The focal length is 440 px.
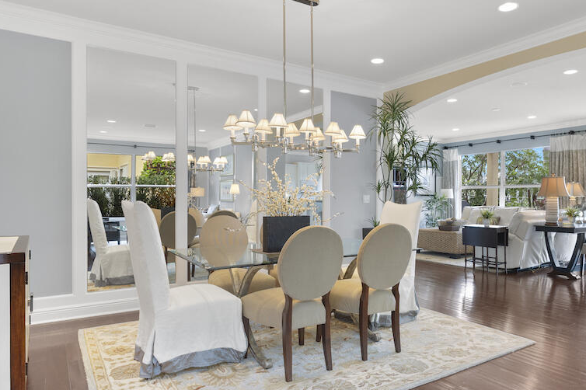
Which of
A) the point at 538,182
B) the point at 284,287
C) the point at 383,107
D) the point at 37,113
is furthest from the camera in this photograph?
the point at 538,182

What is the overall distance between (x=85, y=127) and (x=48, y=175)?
557mm

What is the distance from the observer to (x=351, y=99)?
6205 mm

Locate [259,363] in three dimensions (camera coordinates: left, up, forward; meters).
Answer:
(0.21, -1.12, 2.95)

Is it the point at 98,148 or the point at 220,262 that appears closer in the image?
the point at 220,262

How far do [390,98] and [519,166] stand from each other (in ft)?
18.5

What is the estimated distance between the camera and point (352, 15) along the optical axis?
13.1 ft

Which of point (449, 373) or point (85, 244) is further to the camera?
point (85, 244)

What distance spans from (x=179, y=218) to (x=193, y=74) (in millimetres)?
1620

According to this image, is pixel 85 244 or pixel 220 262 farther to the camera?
pixel 85 244

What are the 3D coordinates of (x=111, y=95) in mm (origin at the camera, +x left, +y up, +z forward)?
(1802, 1000, 4661)

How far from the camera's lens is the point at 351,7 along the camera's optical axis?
3838 millimetres

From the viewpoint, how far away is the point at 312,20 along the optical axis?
164 inches

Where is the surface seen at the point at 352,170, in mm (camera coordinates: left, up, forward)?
(-864, 346, 6130)

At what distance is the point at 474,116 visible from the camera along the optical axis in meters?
8.31

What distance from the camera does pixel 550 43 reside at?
4140 mm

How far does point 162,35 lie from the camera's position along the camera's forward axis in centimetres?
475

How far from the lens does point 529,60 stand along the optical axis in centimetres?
436

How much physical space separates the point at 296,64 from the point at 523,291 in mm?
3972

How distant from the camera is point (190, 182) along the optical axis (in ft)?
16.2

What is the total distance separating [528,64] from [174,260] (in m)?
4.29

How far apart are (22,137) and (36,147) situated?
0.44 ft

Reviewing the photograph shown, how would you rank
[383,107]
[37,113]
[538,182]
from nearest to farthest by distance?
[37,113] → [383,107] → [538,182]
